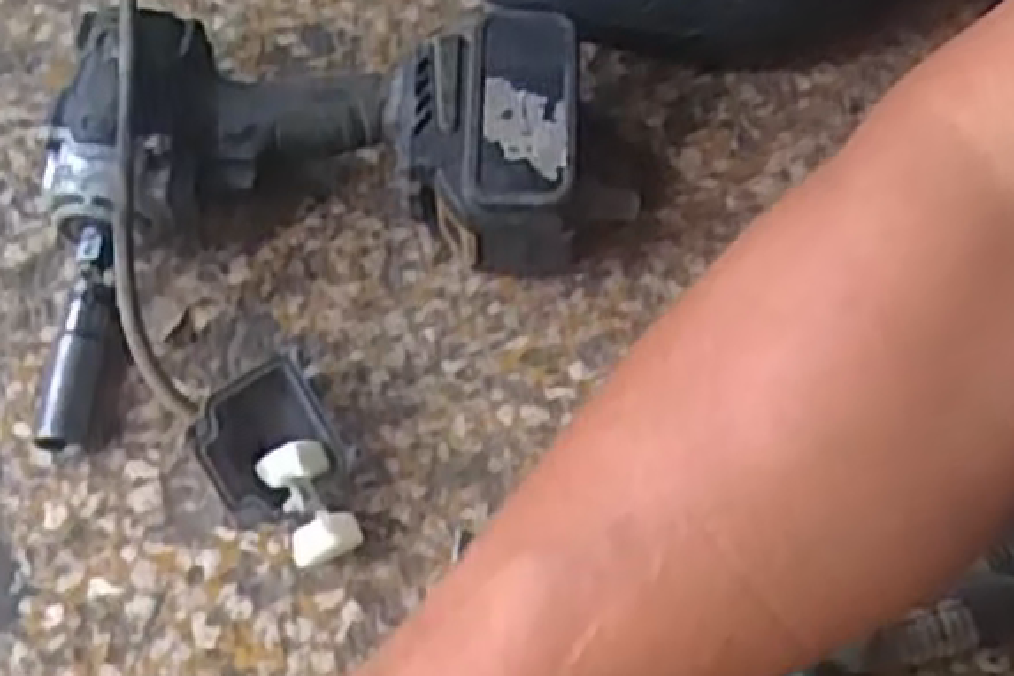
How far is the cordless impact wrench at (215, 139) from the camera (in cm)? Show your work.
Opposite edges: (36, 419), (640, 195)
Real span across the line of sight: about 30.7 cm
Apparent span = sqrt((640 - 36)^2 + (419 - 195)^2) = 644 px
Focal length: about 1400 px
Depth = focal length * real span / apparent span = 1400 * 30.7 / 644 = 66.7 cm
